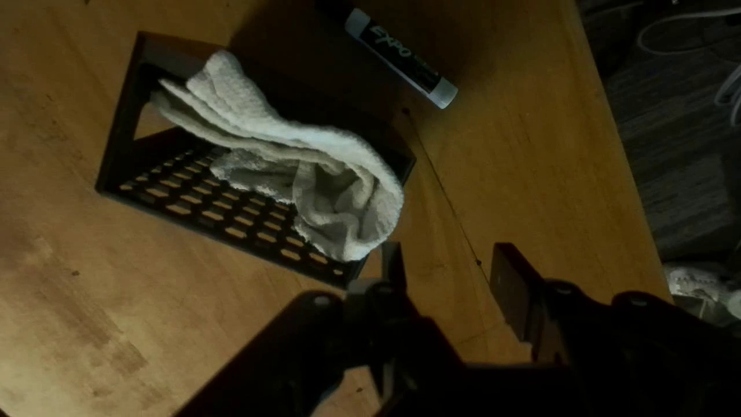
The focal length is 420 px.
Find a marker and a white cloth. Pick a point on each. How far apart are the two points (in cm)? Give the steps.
Marker: at (363, 29), depth: about 29.2 cm
White cloth: at (351, 204), depth: about 23.5 cm
Difference in the image plane: about 12.1 cm
Depth difference = 29.2 - 23.5 = 5.7 cm
Straight-line distance = sqrt(difference in the image plane^2 + depth difference^2) = sqrt(12.1^2 + 5.7^2) = 13.4 cm
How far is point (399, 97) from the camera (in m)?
0.32
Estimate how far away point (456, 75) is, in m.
0.32
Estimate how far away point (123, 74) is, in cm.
31.0
